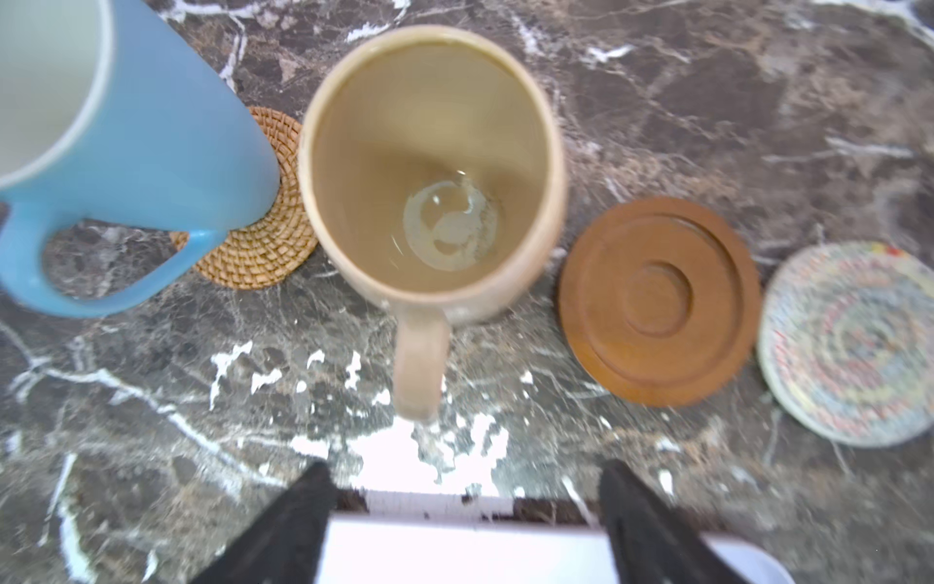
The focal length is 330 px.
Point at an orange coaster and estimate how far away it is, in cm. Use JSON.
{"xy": [659, 299], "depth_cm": 18.7}
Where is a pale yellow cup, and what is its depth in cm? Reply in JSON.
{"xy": [429, 110], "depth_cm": 13.5}
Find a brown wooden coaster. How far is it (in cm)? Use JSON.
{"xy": [260, 252], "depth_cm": 20.1}
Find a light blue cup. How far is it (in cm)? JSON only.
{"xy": [134, 142], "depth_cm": 11.0}
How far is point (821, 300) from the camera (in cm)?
18.2
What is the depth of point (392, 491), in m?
0.196
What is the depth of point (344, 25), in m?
0.211
